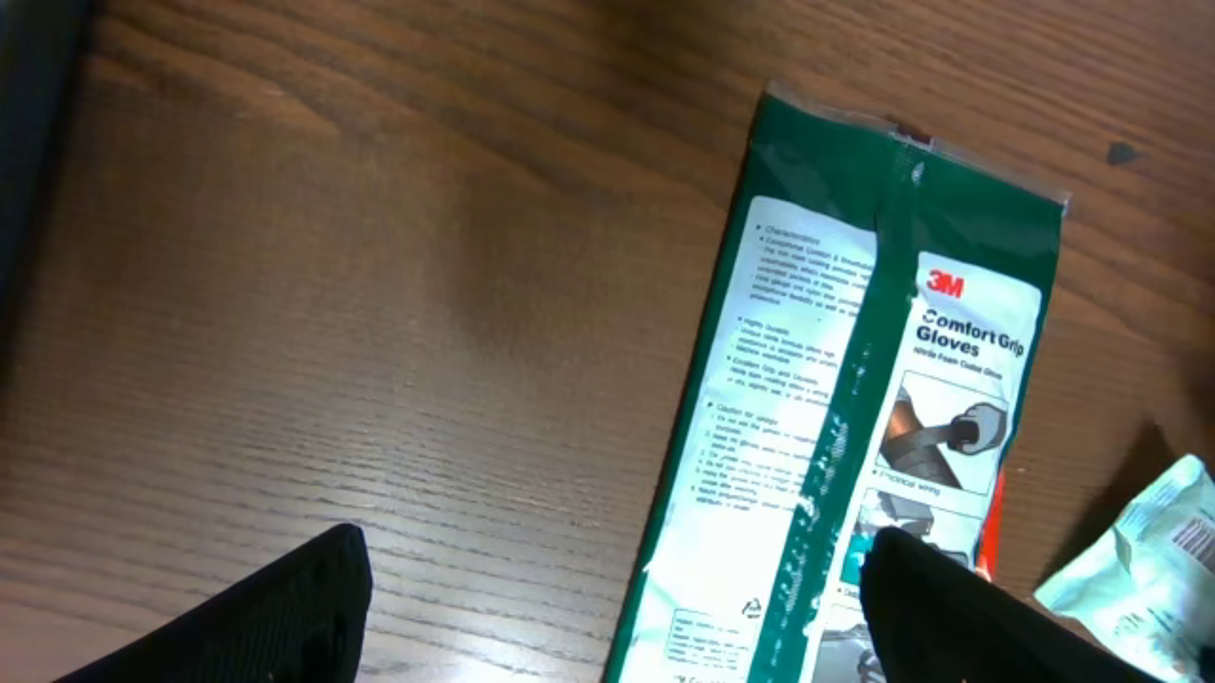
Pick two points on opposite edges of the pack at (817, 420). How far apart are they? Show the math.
Real span ≈ 13.1 cm
Endpoints: (686, 385), (1000, 469)
Apparent span = sqrt((1000 - 686)^2 + (469 - 385)^2) = 325 px
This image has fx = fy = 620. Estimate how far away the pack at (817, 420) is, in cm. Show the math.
Distance from the camera = focal length * real span / apparent span = 620 * 13.1 / 325 = 25.0 cm
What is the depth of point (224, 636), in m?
0.06
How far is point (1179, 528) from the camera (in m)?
0.26
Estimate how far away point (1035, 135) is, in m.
0.26
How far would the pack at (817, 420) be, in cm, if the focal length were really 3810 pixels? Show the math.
Distance from the camera = focal length * real span / apparent span = 3810 * 13.1 / 325 = 153.6 cm
